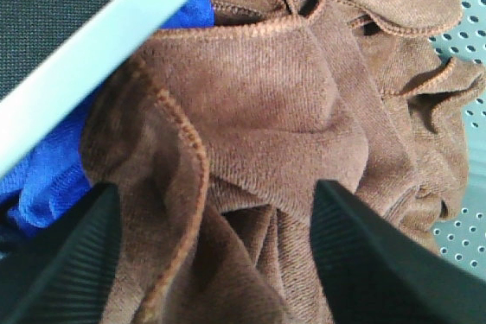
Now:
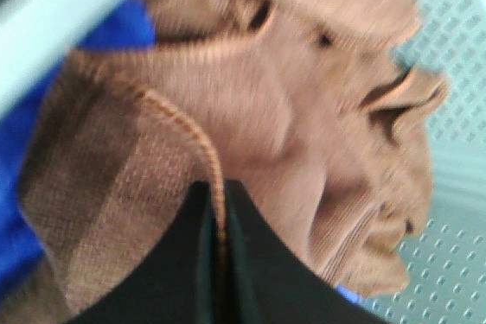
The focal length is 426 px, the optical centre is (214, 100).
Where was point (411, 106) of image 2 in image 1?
[451, 94]
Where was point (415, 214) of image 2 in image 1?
[451, 198]
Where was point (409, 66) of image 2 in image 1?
[450, 56]
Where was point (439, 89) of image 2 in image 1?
[481, 77]
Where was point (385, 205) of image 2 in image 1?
[422, 186]
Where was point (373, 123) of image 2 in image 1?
[412, 110]
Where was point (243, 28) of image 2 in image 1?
[295, 11]
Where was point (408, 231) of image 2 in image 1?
[444, 214]
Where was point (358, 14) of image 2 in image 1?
[403, 3]
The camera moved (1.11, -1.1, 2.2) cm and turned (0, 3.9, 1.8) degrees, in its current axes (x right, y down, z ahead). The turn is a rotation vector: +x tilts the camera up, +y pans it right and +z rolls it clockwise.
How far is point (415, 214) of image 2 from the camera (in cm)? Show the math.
Match in image 1: (451, 198)
Lens distortion: small
Without the rotation = (451, 198) rotated by (0, -3.9, -1.8) degrees = (417, 188)
Shift in y = 188 - 214 = -26 px
Pixels from centre = 188 - 100 = 88 px
Depth = (focal length * move down - pixels from centre * move ahead) / shift = (426 * (-1.1) - 88 * 2.2) / (-26) = (-468.6 - 193.6) / (-26) = -662.2 / (-26) = 25.5 cm
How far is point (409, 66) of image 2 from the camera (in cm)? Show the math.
Match in image 1: (450, 56)
Lens distortion: small
Without the rotation = (450, 56) rotated by (0, -3.9, -1.8) degrees = (412, 51)
Shift in y = 51 - 66 = -15 px
Pixels from centre = 51 - 100 = -49 px
Depth = (focal length * move down - pixels from centre * move ahead) / shift = (426 * (-1.1) - (-49) * 2.2) / (-15) = (-468.6 - (-107.8)) / (-15) = -360.8 / (-15) = 24.1 cm
